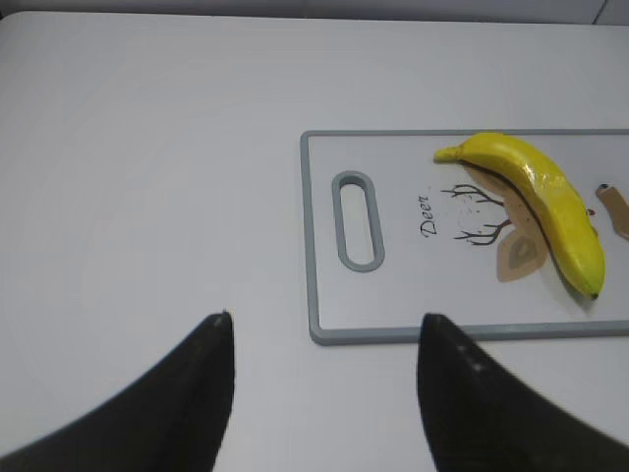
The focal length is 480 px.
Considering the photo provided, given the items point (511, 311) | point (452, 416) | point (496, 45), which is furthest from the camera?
point (496, 45)

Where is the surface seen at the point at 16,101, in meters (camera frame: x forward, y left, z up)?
(0.527, 0.326, 0.131)

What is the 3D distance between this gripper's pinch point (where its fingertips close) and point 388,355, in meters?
0.263

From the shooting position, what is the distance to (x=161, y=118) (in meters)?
0.518

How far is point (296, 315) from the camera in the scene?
38.5 cm

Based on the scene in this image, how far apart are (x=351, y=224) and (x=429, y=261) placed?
0.252 ft

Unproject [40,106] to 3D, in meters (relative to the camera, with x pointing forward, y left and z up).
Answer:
(0.524, 0.297, 0.124)

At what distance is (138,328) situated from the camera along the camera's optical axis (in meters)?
0.374

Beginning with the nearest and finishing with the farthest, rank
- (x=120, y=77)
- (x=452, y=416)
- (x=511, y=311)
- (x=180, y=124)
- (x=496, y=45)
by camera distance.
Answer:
(x=452, y=416) < (x=511, y=311) < (x=180, y=124) < (x=120, y=77) < (x=496, y=45)

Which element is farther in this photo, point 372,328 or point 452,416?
point 372,328

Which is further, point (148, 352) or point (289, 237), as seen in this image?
point (289, 237)

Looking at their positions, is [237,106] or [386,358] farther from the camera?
[237,106]

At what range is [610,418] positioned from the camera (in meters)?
0.344

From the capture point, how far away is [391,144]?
19.67 inches

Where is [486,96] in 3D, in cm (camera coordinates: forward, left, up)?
(55.2, -19.2, 14.3)

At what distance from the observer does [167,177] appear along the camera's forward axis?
1.535 ft

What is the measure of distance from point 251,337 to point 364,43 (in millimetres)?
407

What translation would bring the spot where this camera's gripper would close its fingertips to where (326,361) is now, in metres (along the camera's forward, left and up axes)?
(0.243, -0.005, -0.072)

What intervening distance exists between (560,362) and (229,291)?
0.263 meters

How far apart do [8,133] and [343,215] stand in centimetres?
35.4

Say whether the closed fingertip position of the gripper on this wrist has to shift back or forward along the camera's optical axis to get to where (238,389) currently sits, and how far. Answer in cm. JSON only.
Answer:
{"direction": "forward", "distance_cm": 22.9}

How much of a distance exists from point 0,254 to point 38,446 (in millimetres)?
414

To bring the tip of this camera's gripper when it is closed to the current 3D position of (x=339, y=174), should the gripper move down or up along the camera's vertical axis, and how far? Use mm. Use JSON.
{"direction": "up", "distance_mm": 79}

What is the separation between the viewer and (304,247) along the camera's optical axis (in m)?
0.423

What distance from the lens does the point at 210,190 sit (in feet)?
1.507

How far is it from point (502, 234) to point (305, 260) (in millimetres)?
179

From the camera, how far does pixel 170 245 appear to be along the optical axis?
0.421 meters
